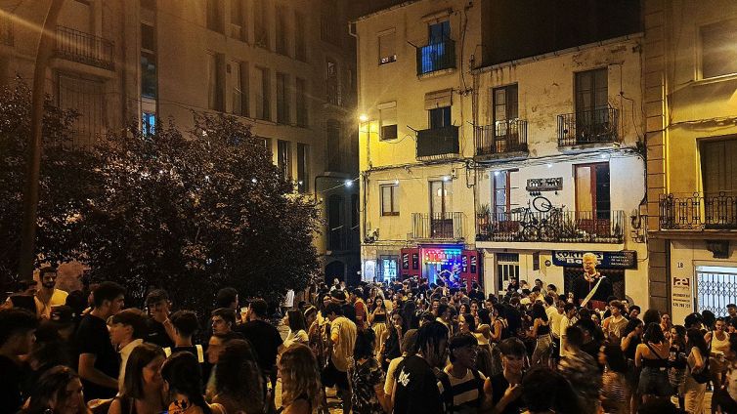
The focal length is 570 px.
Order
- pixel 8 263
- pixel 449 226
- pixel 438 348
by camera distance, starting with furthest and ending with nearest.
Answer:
pixel 449 226, pixel 8 263, pixel 438 348

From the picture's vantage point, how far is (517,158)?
75.2ft

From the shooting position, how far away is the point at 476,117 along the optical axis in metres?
24.6

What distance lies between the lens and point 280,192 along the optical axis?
1642 cm

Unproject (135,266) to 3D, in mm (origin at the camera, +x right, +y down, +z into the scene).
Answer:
(-5632, 1429, 13883)

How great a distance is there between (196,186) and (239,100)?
51.1ft

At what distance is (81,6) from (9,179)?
12025mm

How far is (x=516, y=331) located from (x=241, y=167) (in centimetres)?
857

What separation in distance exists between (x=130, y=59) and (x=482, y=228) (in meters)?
15.9

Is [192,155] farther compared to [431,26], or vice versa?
[431,26]

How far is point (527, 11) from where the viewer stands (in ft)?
86.1

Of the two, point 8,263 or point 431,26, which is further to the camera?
point 431,26

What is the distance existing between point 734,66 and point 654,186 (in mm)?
4017

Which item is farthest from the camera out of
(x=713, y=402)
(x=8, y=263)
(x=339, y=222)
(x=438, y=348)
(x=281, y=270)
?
(x=339, y=222)

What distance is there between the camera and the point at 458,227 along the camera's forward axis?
81.7 feet

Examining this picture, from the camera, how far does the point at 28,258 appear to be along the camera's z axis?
9734mm

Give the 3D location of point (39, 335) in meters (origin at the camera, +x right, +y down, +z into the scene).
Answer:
(-3.09, 1.21, 5.40)

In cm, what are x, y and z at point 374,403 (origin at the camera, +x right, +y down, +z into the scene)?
(9, 264, 769)

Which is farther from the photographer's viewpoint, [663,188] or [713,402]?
[663,188]

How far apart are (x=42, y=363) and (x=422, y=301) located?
11772 millimetres

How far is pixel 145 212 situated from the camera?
45.0ft

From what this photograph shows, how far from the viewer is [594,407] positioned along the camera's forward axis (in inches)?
212

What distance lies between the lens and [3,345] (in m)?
5.00
